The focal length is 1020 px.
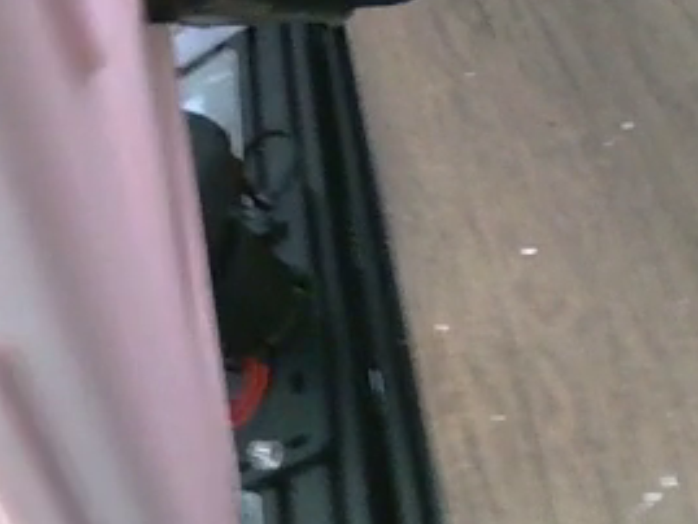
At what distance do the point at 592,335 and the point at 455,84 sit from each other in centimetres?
20.9

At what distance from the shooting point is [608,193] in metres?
0.486

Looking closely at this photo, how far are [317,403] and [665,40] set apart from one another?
0.831 feet

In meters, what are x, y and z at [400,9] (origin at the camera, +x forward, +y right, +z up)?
(0.675, 0.034, 0.168)

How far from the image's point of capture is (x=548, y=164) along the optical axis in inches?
20.40

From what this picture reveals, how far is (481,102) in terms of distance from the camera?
1.885 feet

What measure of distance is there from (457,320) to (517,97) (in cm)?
14.1

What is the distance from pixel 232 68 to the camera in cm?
75.9

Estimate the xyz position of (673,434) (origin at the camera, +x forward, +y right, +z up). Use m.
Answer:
(0.399, 0.124, -0.066)

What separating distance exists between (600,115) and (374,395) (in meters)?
0.180

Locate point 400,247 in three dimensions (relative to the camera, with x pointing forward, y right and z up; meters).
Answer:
(0.545, 0.027, 0.008)

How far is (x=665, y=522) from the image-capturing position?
0.381 meters

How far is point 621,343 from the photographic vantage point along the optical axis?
43.5 cm

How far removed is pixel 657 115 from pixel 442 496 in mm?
210

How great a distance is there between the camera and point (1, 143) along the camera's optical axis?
4.0 centimetres

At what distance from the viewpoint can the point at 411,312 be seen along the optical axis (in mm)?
512

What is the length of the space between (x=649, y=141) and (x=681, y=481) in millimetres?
174

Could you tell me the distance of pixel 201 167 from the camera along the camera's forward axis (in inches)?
18.29
